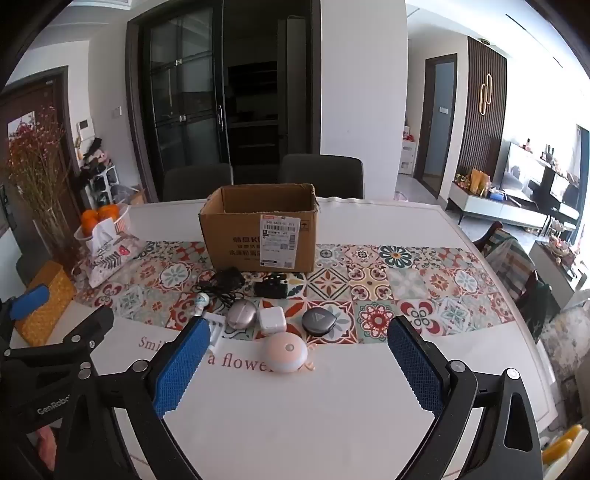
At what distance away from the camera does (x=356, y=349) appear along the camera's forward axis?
0.358 meters

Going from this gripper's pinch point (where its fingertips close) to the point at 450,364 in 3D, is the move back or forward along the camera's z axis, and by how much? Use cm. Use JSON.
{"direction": "back", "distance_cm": 6.4}

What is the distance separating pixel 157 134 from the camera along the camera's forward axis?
1.489 metres

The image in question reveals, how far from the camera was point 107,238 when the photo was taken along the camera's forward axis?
49.0cm

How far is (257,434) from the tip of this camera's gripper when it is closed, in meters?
0.256

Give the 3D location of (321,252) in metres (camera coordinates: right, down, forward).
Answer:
(0.058, -0.004, 0.570)

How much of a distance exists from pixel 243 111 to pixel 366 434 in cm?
369.4

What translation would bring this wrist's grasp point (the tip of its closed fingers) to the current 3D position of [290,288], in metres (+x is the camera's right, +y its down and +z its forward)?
(-0.017, 0.034, 0.345)

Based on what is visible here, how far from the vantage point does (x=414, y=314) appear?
408mm

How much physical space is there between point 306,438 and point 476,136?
10.312 feet

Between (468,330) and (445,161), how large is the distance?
2.930 meters

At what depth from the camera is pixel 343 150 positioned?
1.489 m

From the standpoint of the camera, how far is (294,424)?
261 mm

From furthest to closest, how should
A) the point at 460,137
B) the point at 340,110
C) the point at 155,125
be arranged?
the point at 460,137 > the point at 155,125 > the point at 340,110

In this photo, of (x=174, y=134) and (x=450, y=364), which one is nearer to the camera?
(x=450, y=364)

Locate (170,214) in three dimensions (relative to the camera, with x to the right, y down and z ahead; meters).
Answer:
(-0.489, -0.153, 0.766)

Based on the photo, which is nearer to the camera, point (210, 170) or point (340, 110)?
point (210, 170)

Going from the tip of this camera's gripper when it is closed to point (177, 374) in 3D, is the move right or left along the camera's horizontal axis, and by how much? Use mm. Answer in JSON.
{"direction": "left", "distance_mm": 50}

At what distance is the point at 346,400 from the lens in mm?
287

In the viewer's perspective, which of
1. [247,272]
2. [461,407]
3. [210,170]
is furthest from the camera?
[210,170]

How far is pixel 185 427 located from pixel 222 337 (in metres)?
0.182

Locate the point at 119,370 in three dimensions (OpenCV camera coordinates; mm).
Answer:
(-341, 223, 291)

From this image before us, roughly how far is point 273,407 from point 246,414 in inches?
1.66

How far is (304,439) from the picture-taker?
9.48 inches

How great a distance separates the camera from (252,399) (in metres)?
0.290

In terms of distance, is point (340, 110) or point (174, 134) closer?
point (340, 110)

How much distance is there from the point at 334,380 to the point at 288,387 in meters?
0.073
